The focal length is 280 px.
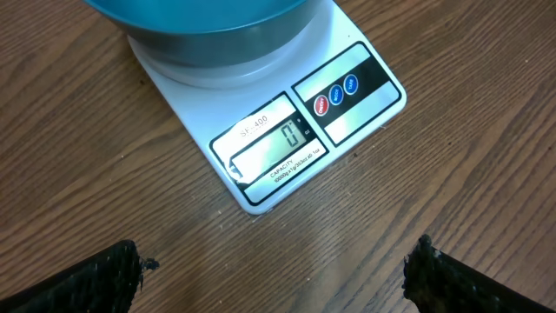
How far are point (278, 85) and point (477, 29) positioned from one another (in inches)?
7.47

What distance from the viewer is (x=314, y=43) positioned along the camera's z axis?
214mm

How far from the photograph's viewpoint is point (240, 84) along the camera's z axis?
20.4 cm

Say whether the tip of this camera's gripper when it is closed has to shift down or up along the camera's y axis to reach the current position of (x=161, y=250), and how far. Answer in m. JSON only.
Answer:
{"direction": "down", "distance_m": 0.033}

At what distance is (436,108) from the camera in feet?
0.755

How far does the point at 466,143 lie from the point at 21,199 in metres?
0.344

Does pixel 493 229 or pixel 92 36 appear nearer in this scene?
pixel 493 229

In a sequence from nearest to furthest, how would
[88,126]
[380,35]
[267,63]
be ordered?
[267,63] < [88,126] < [380,35]

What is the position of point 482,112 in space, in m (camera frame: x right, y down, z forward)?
(0.167, -0.037, 0.230)

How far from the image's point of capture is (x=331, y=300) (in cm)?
19.8

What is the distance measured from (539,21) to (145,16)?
327mm

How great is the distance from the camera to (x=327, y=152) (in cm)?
20.5

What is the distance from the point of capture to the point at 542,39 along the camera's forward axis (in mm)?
246

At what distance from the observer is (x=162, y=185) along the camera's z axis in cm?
21.2

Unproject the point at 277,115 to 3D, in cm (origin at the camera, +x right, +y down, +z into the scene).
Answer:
(-0.1, -3.1, 20.5)

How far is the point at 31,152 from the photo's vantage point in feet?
0.706

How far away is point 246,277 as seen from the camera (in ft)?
0.655

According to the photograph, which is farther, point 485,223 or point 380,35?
point 380,35

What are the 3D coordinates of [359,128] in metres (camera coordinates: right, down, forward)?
(0.059, -0.022, 0.209)

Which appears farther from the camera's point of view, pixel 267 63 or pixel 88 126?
pixel 88 126

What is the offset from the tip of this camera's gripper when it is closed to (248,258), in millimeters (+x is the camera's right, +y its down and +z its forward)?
(-21, 39, 107)

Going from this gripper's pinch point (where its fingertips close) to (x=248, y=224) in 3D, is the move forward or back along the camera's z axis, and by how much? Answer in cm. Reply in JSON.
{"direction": "forward", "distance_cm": 11.2}

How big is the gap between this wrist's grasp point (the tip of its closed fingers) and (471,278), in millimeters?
55

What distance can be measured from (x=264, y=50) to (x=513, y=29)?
0.234m

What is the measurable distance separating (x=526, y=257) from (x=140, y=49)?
32.3cm

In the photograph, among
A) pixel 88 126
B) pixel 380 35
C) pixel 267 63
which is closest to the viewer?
pixel 267 63

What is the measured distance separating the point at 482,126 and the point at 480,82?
0.130ft
